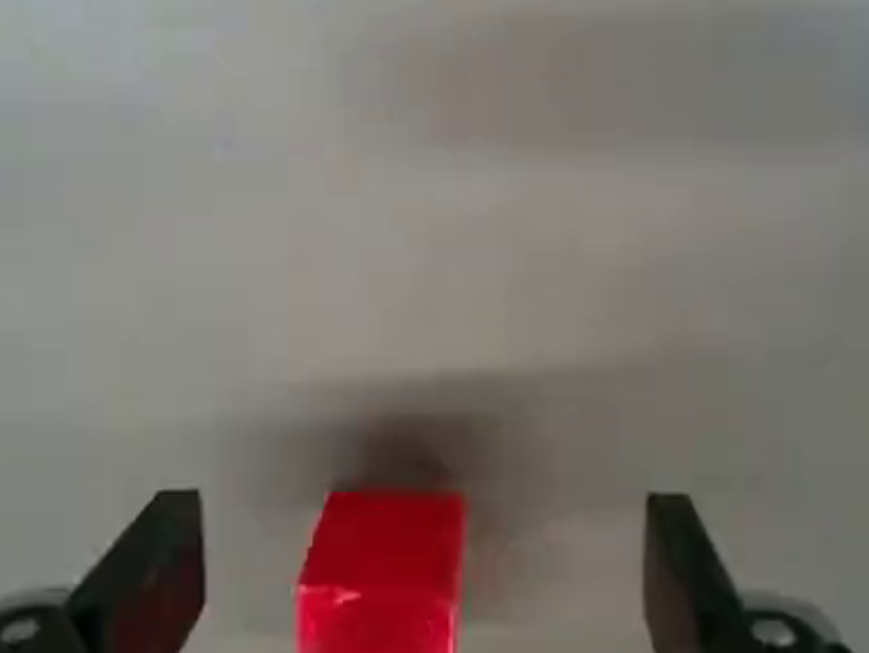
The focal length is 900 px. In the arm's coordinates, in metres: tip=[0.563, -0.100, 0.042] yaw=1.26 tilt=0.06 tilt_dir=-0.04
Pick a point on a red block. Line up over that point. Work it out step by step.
Red block: pixel (385, 617)
Going straight down, the gripper lands at: (436, 434)
Error right in the picture ≈ -0.008 m
Error up in the picture ≈ -0.020 m
Picture right, in the arm's axes = (cos(yaw), sin(yaw)) = (cos(1.26), sin(1.26)) = (0.306, 0.952)
Picture up, in the arm's axes = (-sin(yaw), cos(yaw)) = (-0.952, 0.306)
Move = error right × picture right + error up × picture up = -0.008 × (0.306, 0.952) + (-0.020) × (-0.952, 0.306) = (0.017, -0.014) m
New position = tip + move = (0.563, -0.100) + (0.017, -0.014) = (0.580, -0.114) m
Length of the move = √(0.017² + (-0.014)²) = 0.022 m
Lined up before moving (within 0.02 m)? 0.022 ≥ 0.02, so no
